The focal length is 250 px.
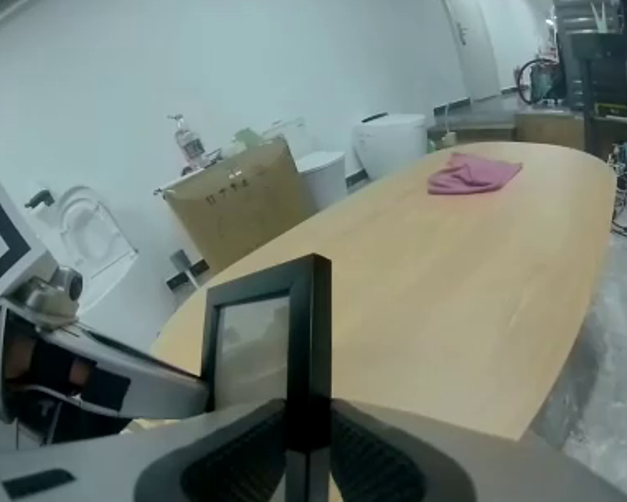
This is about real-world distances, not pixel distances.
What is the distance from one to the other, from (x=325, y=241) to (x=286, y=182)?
732 millimetres

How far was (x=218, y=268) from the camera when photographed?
1.096 m

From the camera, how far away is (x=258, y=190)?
104.1cm

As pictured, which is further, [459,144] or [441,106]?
[441,106]

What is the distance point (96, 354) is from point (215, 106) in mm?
1839

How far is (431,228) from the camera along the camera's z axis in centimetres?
35.0

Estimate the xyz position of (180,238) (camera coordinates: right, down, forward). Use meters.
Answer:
(-0.936, -0.104, 1.642)

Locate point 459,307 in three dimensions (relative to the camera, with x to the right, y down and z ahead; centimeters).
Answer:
(14.0, 5.2, 21.5)

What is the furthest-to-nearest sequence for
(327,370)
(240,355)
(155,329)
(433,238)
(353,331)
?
(155,329) > (433,238) > (353,331) > (240,355) > (327,370)

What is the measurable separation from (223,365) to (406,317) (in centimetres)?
17.6

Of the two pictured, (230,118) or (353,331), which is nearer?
(353,331)

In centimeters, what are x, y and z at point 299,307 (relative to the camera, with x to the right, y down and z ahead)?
(-0.6, 2.6, 11.1)

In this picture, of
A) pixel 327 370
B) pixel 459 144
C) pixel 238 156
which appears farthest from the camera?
pixel 459 144

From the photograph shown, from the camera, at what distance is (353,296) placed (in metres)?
0.284

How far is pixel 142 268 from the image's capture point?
4.126ft

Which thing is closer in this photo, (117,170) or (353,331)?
(353,331)

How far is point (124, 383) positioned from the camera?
0.103 meters

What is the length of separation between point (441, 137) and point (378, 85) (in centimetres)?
74.1

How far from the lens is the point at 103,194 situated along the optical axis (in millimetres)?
1323

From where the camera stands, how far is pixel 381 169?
196.6cm

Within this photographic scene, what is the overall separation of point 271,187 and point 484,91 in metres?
3.816

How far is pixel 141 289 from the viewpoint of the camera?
1.146 m

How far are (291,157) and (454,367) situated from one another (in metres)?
1.063
